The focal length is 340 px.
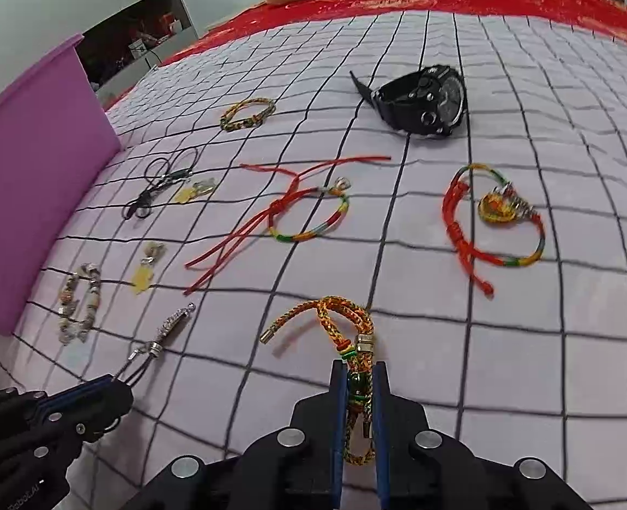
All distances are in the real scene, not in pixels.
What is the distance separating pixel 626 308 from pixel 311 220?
18.5cm

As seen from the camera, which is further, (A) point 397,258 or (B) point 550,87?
(B) point 550,87

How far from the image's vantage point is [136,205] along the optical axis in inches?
10.63

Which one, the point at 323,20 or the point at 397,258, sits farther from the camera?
the point at 323,20

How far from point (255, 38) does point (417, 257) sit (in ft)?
2.141

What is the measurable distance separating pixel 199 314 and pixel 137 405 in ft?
0.212

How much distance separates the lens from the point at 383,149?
0.231 meters

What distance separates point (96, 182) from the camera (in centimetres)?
35.4

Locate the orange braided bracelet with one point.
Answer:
(339, 321)

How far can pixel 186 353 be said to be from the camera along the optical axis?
0.546 feet

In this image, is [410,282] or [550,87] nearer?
[410,282]

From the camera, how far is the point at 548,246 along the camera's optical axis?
0.144 m

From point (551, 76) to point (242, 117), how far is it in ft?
1.096

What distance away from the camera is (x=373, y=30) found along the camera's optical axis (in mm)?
449

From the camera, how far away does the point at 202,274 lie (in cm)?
19.8

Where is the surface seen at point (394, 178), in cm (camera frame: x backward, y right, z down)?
(-20.7, 5.1, -5.0)

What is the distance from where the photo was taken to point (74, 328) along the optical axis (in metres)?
0.216

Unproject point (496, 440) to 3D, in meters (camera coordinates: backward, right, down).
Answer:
(-0.101, 0.070, 0.071)
